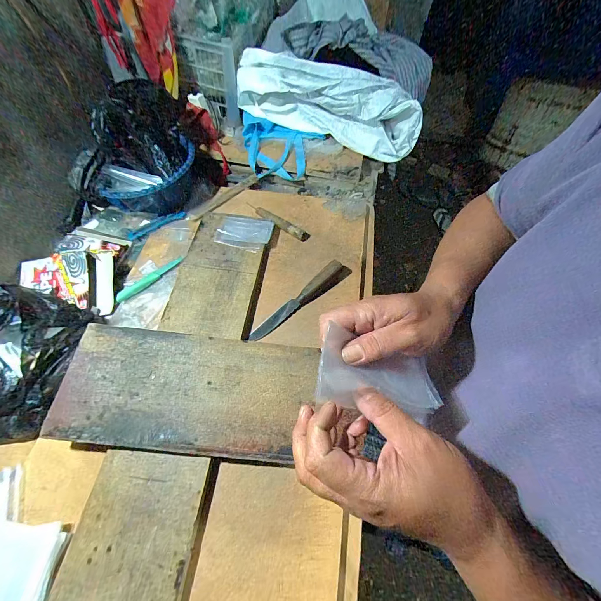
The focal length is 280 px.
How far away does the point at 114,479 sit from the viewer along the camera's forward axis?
0.417 metres

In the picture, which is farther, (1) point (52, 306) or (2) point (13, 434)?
(1) point (52, 306)

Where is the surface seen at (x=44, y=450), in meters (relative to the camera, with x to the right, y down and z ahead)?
(-0.415, 0.243, 0.458)

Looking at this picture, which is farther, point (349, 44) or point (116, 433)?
point (349, 44)

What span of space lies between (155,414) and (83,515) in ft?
0.514

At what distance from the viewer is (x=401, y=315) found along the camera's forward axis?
242 millimetres

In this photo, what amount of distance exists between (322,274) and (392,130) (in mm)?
483

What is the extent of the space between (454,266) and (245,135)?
2.316ft

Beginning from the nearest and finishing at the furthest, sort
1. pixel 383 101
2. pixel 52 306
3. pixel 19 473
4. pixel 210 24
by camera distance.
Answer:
pixel 19 473 → pixel 52 306 → pixel 210 24 → pixel 383 101

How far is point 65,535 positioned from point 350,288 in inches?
23.64

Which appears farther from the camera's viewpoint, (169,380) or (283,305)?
(283,305)

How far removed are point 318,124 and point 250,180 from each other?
0.776 feet

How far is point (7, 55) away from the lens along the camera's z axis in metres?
0.487

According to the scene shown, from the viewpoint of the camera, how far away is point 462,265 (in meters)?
0.293

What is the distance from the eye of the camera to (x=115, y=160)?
65.1cm

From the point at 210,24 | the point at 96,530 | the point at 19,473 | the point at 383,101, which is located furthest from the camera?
the point at 383,101

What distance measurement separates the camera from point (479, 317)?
0.932ft

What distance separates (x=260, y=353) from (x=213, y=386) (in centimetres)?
9.2

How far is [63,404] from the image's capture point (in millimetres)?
429

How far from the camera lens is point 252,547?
40.1cm

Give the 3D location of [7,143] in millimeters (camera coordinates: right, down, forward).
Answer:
(-554, -297, 537)

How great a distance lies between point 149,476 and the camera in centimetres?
42.1

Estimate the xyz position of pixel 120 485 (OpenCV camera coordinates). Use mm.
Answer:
(-263, 270, 414)
